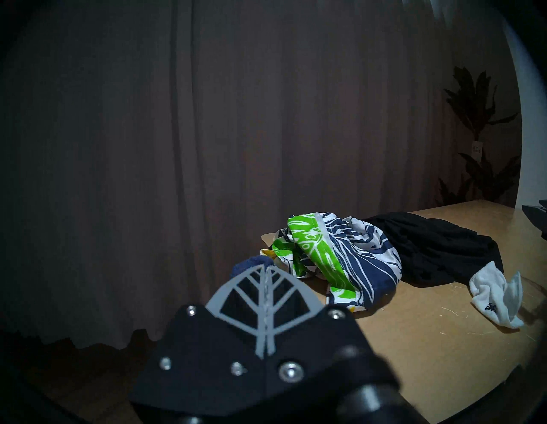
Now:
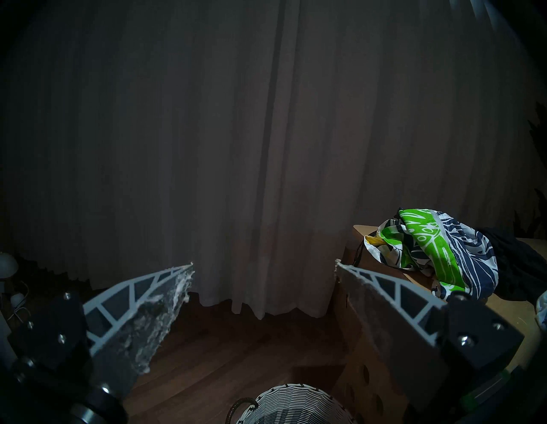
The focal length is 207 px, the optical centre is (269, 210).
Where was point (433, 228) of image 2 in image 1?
[316, 234]
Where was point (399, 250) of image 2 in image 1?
[289, 260]
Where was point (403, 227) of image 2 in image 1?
[290, 236]
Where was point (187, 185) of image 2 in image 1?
[104, 220]
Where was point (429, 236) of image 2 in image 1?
[312, 243]
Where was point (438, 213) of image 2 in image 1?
[323, 215]
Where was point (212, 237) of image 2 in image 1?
[142, 270]
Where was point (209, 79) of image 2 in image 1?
[108, 106]
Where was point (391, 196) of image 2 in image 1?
[313, 192]
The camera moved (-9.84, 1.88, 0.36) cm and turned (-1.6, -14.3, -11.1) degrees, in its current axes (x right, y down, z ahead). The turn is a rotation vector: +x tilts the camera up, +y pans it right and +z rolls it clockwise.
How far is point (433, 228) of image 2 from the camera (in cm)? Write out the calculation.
Match in image 1: (316, 234)
Lens distortion: too large to triangulate
Depth ≈ 26.0 cm
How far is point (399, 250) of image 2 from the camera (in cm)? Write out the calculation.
Match in image 1: (289, 260)
Lens distortion: too large to triangulate
Depth ≈ 28.3 cm
